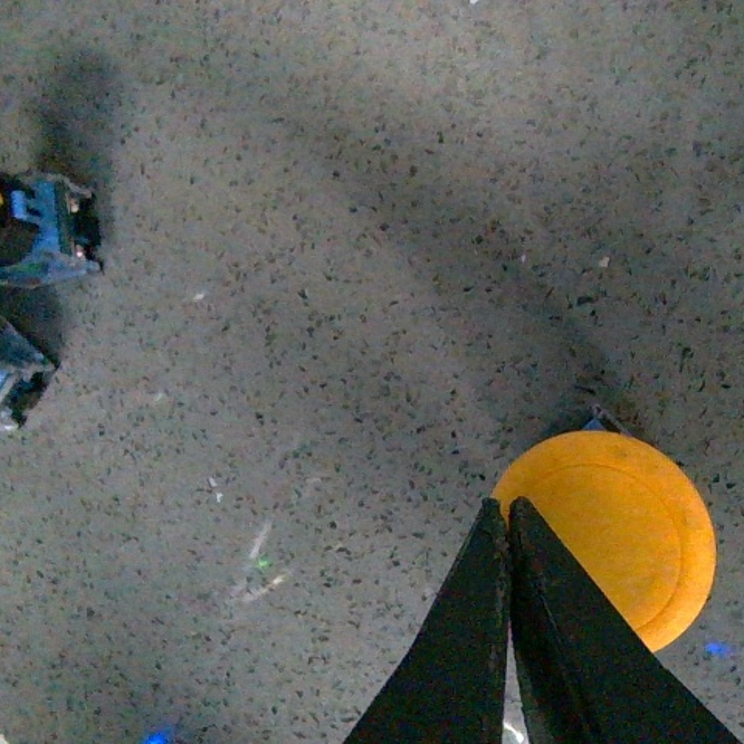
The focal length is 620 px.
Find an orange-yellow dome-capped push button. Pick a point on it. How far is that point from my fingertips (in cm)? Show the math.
Where the fingertips would meet: pixel (506, 518), depth ≈ 10.0 cm
Orange-yellow dome-capped push button: pixel (617, 502), depth ≈ 9.9 cm
Ahead = object depth - fingertip depth = 9.9 - 10.0 = -0.1 cm
Right of the fingertips ≈ 1.8 cm
Down from the fingertips ≈ -0.3 cm
Total distance = √(ahead² + right² + down²) = √((-0.1)² + 1.8² + (-0.3)²) = 1.8 cm
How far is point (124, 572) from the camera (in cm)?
20.4
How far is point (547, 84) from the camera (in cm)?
16.7
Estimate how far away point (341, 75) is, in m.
0.19
